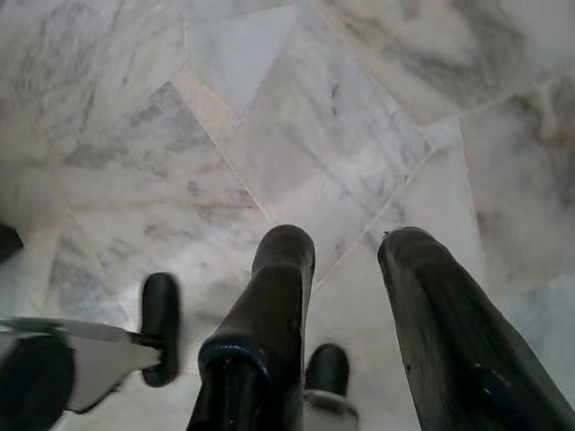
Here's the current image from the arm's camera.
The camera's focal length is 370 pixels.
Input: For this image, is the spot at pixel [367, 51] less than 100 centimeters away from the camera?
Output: Yes.
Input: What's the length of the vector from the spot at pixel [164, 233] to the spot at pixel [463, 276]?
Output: Roughly 66.9 centimeters.
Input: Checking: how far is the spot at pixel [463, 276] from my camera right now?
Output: Roughly 7.1 centimeters.
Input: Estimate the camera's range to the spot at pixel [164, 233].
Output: Roughly 68.4 centimeters.
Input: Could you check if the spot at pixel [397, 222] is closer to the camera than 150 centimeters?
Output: Yes.
